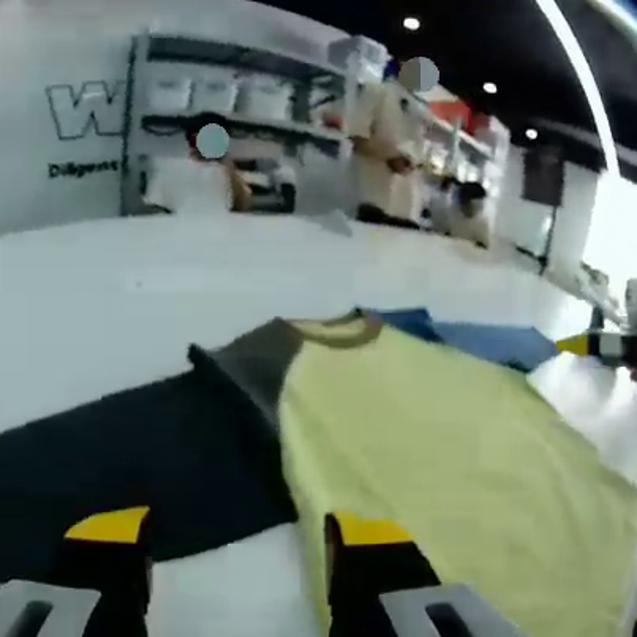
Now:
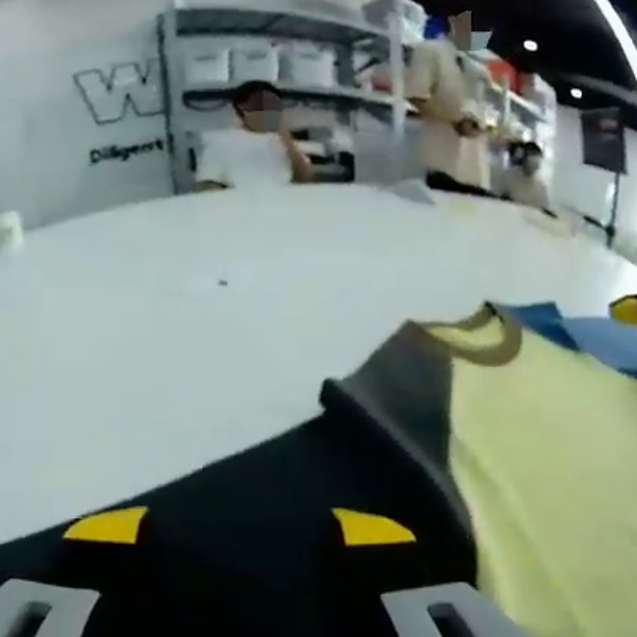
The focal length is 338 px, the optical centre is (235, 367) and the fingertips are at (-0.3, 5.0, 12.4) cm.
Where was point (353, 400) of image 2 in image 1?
[213, 361]
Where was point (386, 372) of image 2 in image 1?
[245, 347]
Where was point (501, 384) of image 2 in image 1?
[347, 360]
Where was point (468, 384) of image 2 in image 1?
[313, 358]
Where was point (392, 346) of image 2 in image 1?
[257, 332]
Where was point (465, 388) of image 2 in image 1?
[309, 360]
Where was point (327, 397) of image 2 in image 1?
[194, 357]
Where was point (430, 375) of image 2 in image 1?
[282, 350]
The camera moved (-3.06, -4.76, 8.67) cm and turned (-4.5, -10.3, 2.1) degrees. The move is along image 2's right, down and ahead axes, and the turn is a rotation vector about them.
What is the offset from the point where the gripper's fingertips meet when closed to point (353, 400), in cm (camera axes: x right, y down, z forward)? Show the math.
Match in image 1: (213, 361)
Lens distortion: small
Without the rotation = (213, 361) rotated by (4.5, 10.3, -2.1) degrees = (273, 334)
Parallax in x = 273 - 353 = -80 px
Pixels from centre = 273 - 235 = 38 px
Depth = (focal length × move right - pixels from centre × move ahead) / parallax = (338 × (-3.06) - 38 × 8.67) / (-80) = (-1034.28 - 329.46) / (-80) = -1363.74 / (-80) = 17.0 cm
Right of the camera ≈ 6.2 cm
Down from the camera ≈ 1.7 cm
From the fingertips = (right, down, depth) - fingertips = (6.2, 1.7, 17.0) - (-0.3, 5.0, 12.4) = (6.5, -3.3, 4.6) cm
Between the fingers? no
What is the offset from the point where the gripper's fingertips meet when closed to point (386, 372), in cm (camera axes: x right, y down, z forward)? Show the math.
Match in image 1: (245, 347)
Lens distortion: too large to triangulate
Estimated depth ≈ 20.9 cm
Right of the camera ≈ 10.0 cm
Down from the camera ≈ 0.3 cm
From the fingertips = (right, down, depth) - fingertips = (10.0, 0.3, 20.9) - (-0.3, 5.0, 12.4) = (10.3, -4.7, 8.5) cm
Between the fingers? no
